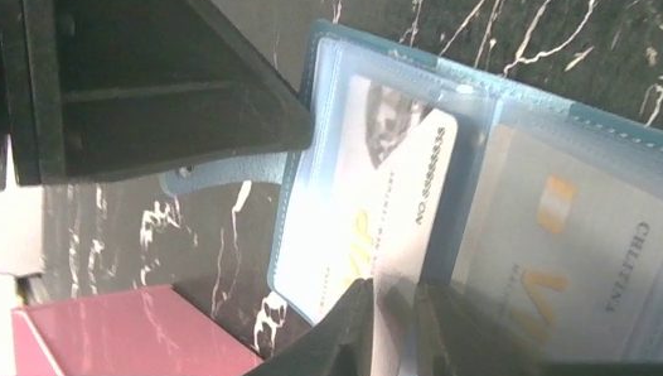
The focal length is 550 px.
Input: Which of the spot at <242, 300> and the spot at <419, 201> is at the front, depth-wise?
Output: That's the spot at <419, 201>.
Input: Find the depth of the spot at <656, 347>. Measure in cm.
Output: About 9.5 cm from the camera.
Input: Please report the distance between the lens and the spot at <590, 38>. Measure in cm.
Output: It's about 11.6 cm away.
